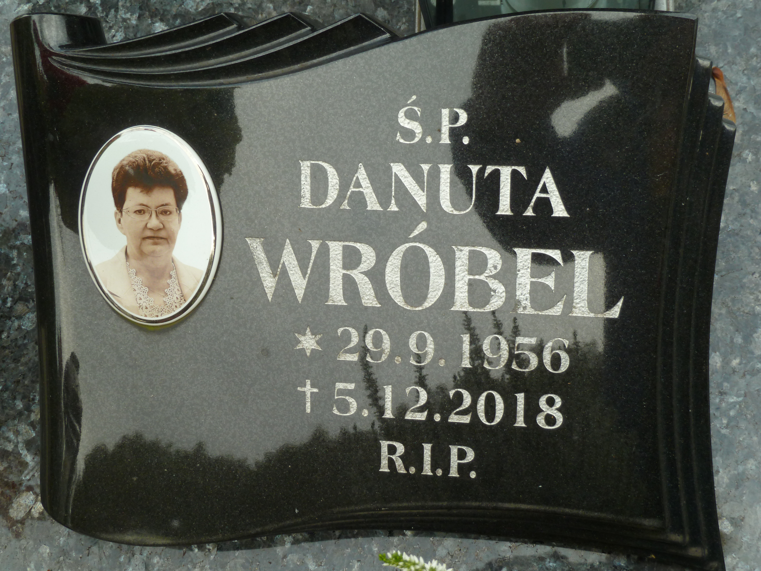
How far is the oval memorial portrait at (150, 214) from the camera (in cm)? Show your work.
Edge pixels: (150, 126), (150, 326)
True span ≈ 11.8 cm
Span in the image = 326 - 126 = 200 px
Focal length ≈ 1140 px
Distance = focal length * true span / span in the image = 1140 * 11.8 / 200 = 67.3 cm
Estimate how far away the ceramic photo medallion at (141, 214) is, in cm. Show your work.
Edge pixels: (153, 126), (153, 326)
True span ≈ 11.8 cm
Span in the image = 326 - 126 = 200 px
Distance = focal length * true span / span in the image = 1140 * 11.8 / 200 = 67.3 cm
